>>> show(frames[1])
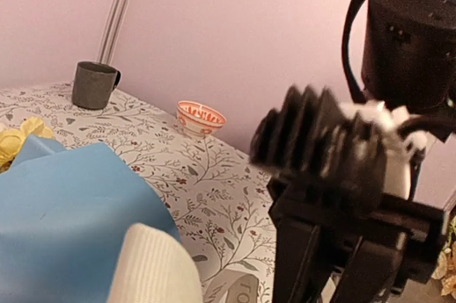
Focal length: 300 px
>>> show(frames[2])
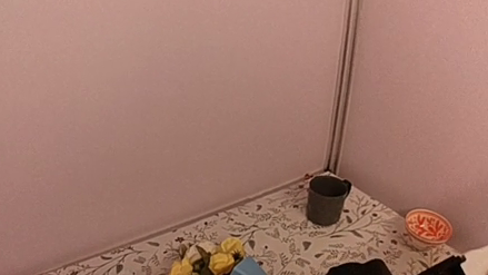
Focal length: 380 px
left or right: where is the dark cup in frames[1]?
left
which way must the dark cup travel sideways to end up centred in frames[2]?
left
